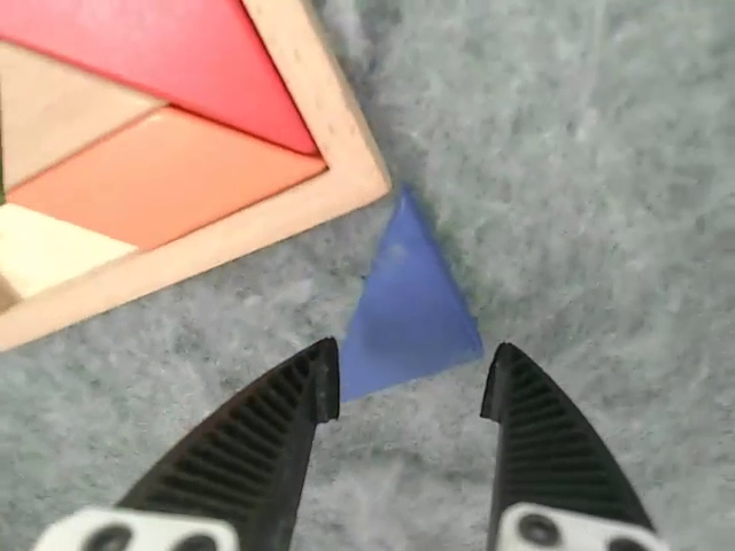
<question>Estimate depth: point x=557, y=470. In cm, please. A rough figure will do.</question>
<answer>Estimated at 9 centimetres.</answer>
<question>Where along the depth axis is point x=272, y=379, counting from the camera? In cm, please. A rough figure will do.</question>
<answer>The camera is 11 centimetres from point x=272, y=379.</answer>
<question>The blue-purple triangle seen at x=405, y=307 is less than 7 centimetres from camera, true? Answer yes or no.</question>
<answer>no</answer>
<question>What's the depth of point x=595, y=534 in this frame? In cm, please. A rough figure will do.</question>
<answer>Estimated at 7 centimetres.</answer>
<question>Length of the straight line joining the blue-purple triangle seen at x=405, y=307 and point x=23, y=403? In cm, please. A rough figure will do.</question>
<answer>Roughly 13 centimetres.</answer>
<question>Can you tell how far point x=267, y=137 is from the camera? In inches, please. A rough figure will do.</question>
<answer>4 inches.</answer>
